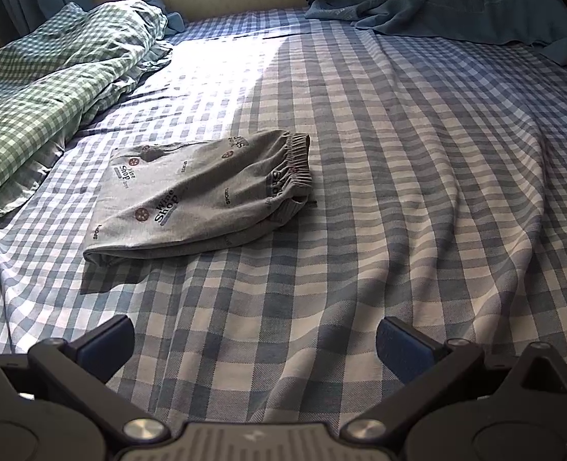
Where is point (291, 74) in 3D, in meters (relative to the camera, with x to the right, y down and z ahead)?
(0.020, -0.328, 0.757)

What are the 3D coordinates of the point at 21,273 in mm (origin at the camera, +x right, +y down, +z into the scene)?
(-347, 59, 418)

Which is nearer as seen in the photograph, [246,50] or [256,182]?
[256,182]

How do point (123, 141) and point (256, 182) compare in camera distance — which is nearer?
point (256, 182)

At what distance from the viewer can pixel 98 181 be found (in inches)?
21.84

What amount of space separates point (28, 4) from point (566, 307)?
5.520ft

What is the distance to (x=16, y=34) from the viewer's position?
3.489ft

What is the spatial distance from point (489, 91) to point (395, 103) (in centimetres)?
22.5

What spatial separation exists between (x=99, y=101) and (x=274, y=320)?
0.64m

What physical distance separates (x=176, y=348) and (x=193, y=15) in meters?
1.32

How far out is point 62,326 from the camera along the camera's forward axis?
35.6 cm

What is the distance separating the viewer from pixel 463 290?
1.148ft

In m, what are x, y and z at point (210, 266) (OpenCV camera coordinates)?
(-0.076, 0.038, 0.394)

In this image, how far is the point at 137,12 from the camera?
32.56 inches

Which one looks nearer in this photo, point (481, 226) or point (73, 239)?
point (481, 226)

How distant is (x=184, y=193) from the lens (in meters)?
0.46

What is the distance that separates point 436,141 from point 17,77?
98.7 cm

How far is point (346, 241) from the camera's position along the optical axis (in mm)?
413

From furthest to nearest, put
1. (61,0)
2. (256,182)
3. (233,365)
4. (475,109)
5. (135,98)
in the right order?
(61,0) > (135,98) > (475,109) > (256,182) > (233,365)

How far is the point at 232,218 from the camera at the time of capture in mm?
415

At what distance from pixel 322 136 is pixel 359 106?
4.84 inches

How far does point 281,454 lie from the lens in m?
0.05

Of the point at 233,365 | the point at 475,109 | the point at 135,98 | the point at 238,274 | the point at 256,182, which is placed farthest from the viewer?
the point at 135,98
